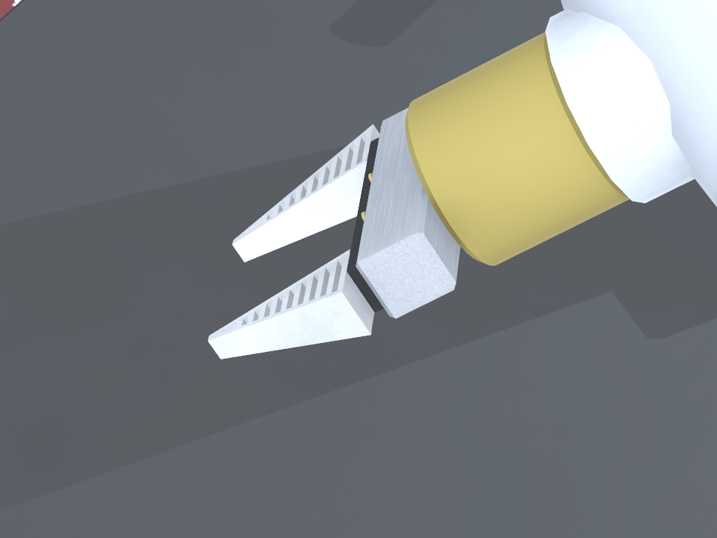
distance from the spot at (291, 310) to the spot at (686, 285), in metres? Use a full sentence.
As the crow flies, the spot at (291, 310) to the spot at (686, 285) is 0.46 metres.

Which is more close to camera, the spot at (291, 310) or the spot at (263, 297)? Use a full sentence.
In the comparison between the spot at (291, 310) and the spot at (263, 297), the closer to the camera is the spot at (291, 310).

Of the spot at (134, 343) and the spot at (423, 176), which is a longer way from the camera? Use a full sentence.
Of the spot at (134, 343) and the spot at (423, 176), the one farther from the camera is the spot at (134, 343).

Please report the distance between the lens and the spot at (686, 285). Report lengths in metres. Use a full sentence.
Relative to the camera, the spot at (686, 285) sits at a depth of 1.68 metres.

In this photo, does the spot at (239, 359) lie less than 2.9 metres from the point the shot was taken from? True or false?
True

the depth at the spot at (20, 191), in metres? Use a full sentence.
The range from the camera to the spot at (20, 191) is 1.70 metres.

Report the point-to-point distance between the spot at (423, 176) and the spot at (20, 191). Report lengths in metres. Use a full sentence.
Taking depth into account, the spot at (423, 176) and the spot at (20, 191) are 0.48 metres apart.

